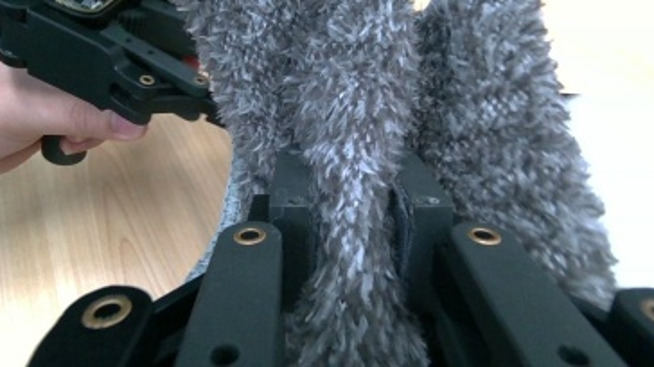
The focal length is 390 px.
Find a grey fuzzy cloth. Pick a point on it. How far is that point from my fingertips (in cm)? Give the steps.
Where the fingertips would meet: pixel (342, 173), depth ≈ 11.2 cm
Grey fuzzy cloth: pixel (291, 2), depth ≈ 9.5 cm
Ahead = object depth - fingertip depth = 9.5 - 11.2 = -1.7 cm
Right of the fingertips ≈ -1.4 cm
Down from the fingertips ≈ -4.3 cm
Straight-line distance = sqrt(ahead^2 + right^2 + down^2) = sqrt((-1.7)^2 + (-1.4)^2 + (-4.3)^2) = 4.8 cm
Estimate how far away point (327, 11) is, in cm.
9.5
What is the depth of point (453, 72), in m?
0.104
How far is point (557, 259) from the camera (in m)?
0.082
